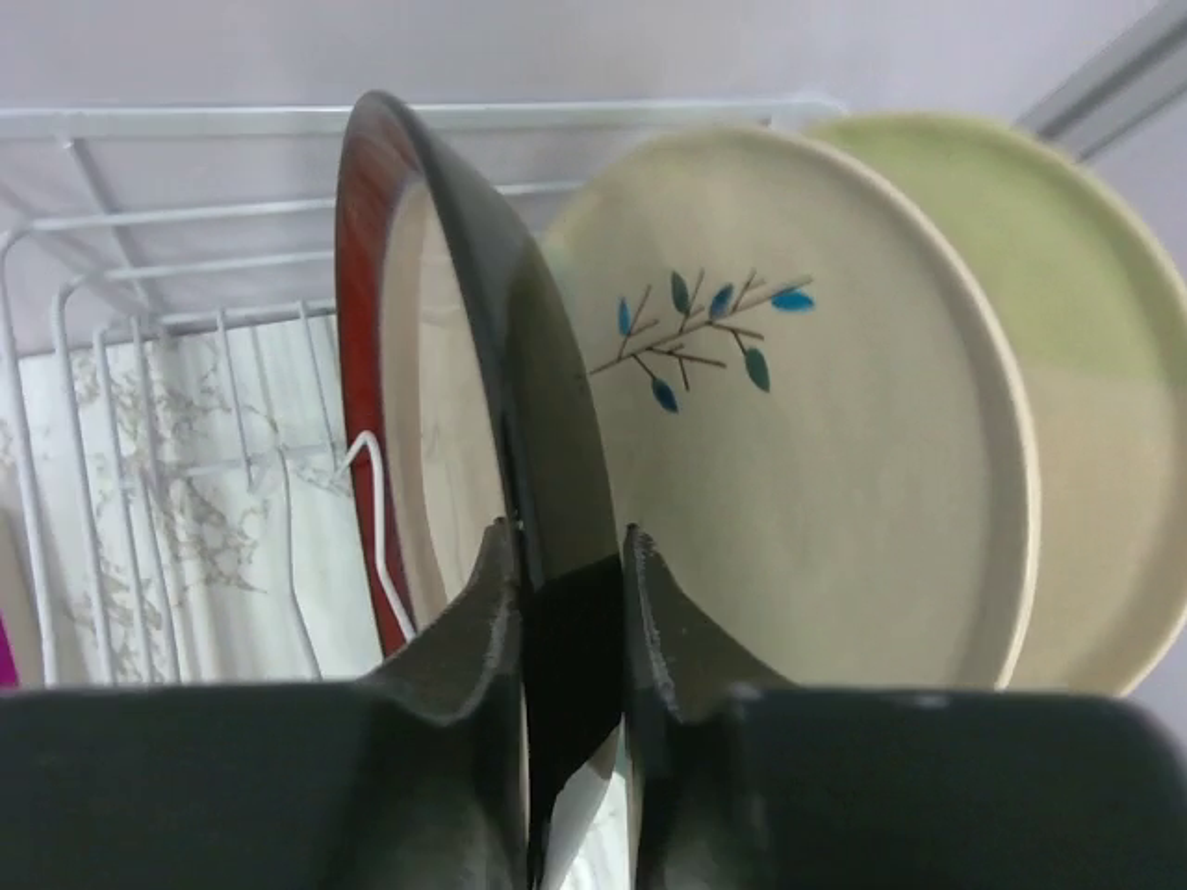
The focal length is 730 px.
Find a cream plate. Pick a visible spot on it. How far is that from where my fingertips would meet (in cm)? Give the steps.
Where the fingertips would meet: at (580, 548), depth ≈ 14.9 cm
Cream plate: at (1085, 295), depth ≈ 18.9 cm
Ahead = object depth - fingertip depth = 18.9 - 14.9 = 4.0 cm
Right of the fingertips ≈ 13.3 cm
Down from the fingertips ≈ -6.1 cm
Distance = √(ahead² + right² + down²) = √(4.0² + 13.3² + (-6.1)²) = 15.2 cm
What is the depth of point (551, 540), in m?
0.109
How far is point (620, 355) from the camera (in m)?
0.243
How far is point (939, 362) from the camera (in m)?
0.160
